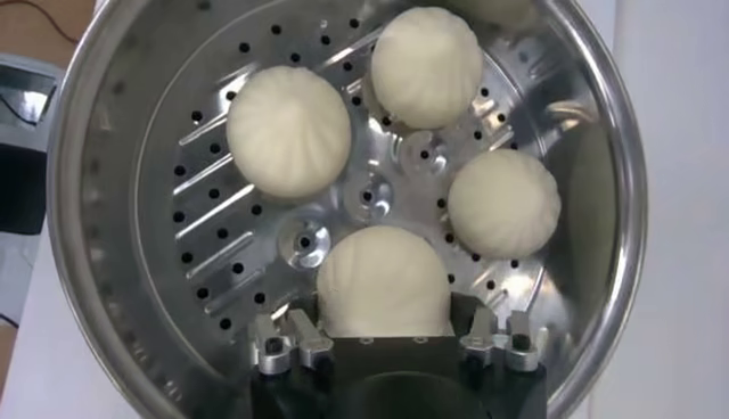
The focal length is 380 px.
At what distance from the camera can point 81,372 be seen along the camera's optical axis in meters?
0.34

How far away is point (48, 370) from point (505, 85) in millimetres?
452

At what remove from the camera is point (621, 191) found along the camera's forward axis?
226 mm

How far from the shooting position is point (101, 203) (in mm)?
182

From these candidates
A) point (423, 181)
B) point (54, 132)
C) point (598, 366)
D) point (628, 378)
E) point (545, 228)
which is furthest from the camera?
point (628, 378)

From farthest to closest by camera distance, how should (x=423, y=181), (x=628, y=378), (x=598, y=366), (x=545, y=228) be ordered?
1. (x=628, y=378)
2. (x=423, y=181)
3. (x=545, y=228)
4. (x=598, y=366)

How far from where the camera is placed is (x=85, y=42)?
156mm

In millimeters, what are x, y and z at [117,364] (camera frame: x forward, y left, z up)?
(149, 100, -59)

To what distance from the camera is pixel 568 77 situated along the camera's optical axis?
0.782 feet

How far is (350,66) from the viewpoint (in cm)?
25.7

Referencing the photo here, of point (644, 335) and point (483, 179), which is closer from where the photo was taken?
point (483, 179)

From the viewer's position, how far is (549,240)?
264 millimetres

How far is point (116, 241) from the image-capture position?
195 mm

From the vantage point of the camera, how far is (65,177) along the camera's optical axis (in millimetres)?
154

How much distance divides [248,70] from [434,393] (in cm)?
21.6

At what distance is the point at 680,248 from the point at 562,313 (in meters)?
0.36

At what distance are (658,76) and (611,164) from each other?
0.37 meters

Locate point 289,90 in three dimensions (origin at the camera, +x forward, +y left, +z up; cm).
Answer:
(19.8, 4.1, 6.7)

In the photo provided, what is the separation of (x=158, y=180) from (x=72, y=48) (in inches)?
42.74

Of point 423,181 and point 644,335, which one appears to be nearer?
point 423,181

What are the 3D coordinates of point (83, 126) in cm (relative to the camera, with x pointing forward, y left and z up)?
(16.0, 12.2, 3.9)

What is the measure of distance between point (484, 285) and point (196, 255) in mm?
189

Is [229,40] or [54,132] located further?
[229,40]
